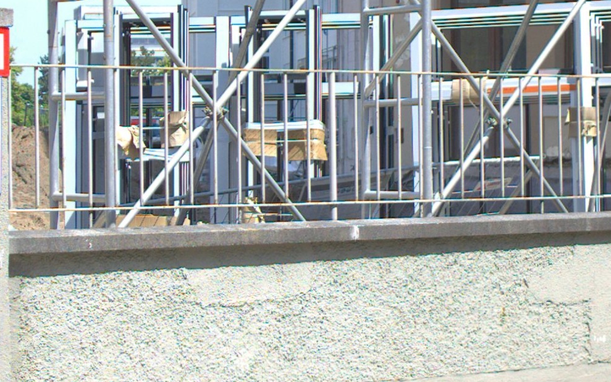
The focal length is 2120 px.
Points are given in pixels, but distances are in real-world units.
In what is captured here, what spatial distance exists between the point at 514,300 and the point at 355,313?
102 cm

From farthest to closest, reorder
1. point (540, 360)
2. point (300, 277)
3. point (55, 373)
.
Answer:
point (540, 360), point (300, 277), point (55, 373)

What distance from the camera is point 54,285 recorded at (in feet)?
30.6

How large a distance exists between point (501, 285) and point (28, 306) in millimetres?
2724

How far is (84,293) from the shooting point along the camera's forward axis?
9439 mm

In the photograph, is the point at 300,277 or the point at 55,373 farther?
the point at 300,277

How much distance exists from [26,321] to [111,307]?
425 millimetres

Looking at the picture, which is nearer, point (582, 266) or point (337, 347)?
point (337, 347)

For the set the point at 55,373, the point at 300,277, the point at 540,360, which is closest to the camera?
the point at 55,373

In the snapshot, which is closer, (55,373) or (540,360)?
(55,373)

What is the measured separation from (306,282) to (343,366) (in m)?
0.48

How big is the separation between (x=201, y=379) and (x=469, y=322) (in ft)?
5.34

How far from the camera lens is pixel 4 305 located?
9063 mm

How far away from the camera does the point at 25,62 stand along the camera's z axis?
912 centimetres

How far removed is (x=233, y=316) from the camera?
989cm

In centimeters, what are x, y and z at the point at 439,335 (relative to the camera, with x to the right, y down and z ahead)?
(67, 72, 1060)

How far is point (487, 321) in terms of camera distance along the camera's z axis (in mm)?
10789

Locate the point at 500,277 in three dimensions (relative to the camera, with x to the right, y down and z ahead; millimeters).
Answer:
(996, 439, 10858)

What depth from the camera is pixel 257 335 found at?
1000 cm

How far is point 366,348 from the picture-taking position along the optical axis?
33.9 feet

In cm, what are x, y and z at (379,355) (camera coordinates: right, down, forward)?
(36, 80, 1039)

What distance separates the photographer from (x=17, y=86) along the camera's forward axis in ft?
29.9

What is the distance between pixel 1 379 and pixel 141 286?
84 cm
